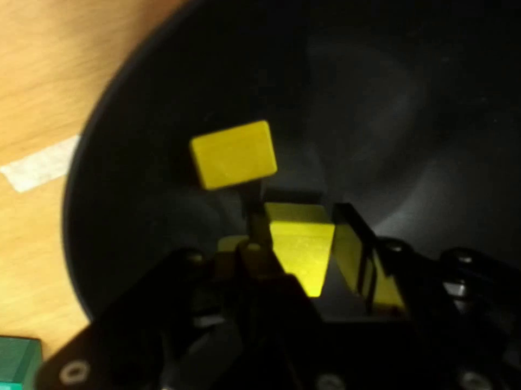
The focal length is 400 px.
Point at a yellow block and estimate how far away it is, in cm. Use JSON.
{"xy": [233, 153], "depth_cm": 13.5}
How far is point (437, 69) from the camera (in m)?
0.14
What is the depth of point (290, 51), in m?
0.14
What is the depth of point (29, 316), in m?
0.21
